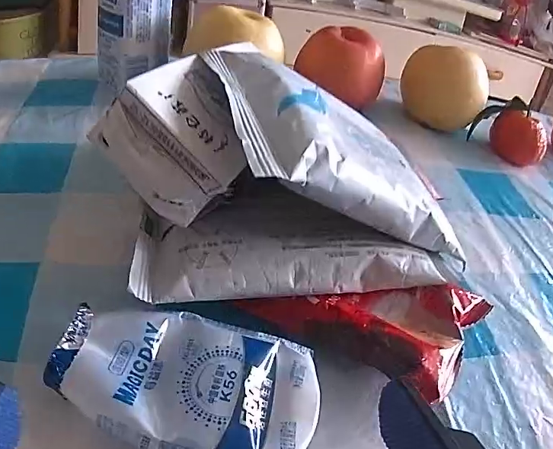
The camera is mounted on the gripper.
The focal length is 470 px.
Does pixel <82, 323> lie beyond 7.8 centimeters of the camera? Reply YES or NO.
YES
Nearer to camera: pixel <363, 425>, or pixel <183, 423>?
pixel <183, 423>
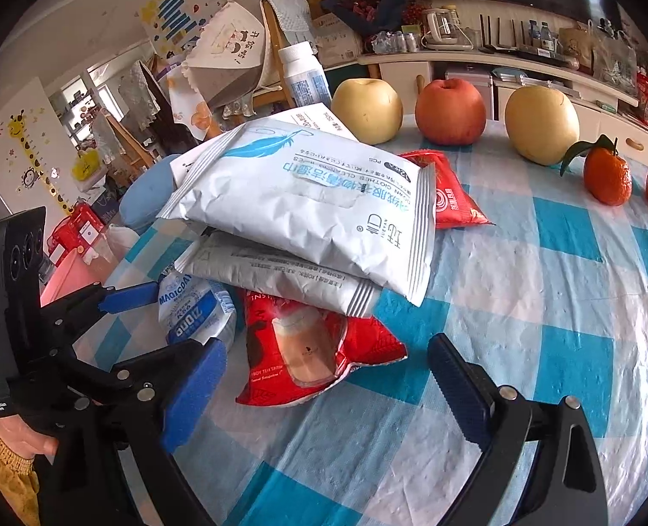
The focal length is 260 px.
Does pixel <462, 297> lie beyond 6.5 centimeters of the camera? Reply YES or NO.
YES
Nearer to camera: pixel <358, 254>, or pixel <498, 153>?
pixel <358, 254>
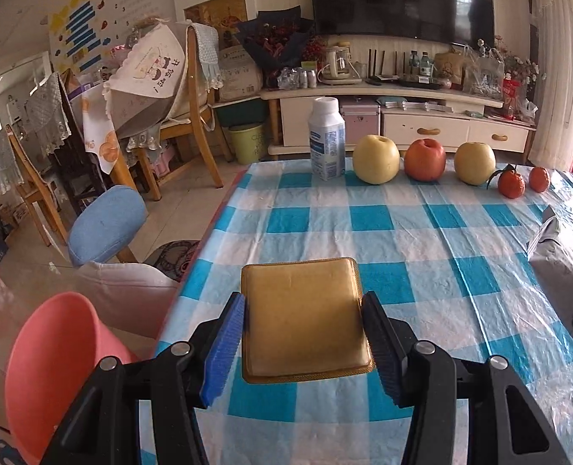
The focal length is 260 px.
Does pixel <316, 155> lie beyond 70 centimeters of the camera? Reply YES or NO.
NO
Nearer to camera: pixel <522, 189>, or pixel <282, 367>?
pixel <282, 367>
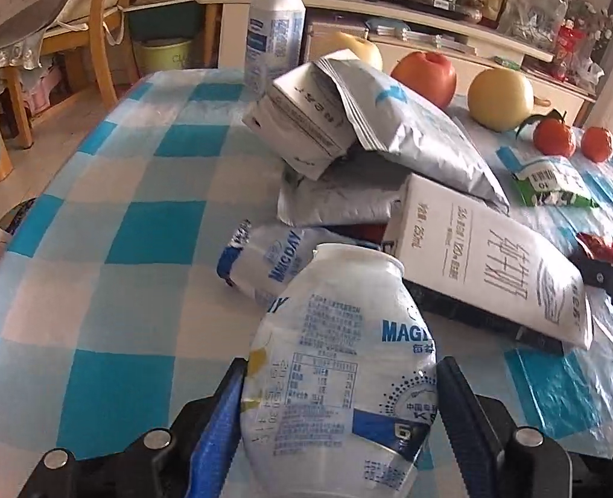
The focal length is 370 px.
Does pixel <498, 90> lie beyond 80 centimeters of the camera? Reply YES or NO.
NO
Nearer to camera: pixel <238, 75>, or pixel <553, 250>?
pixel <553, 250>
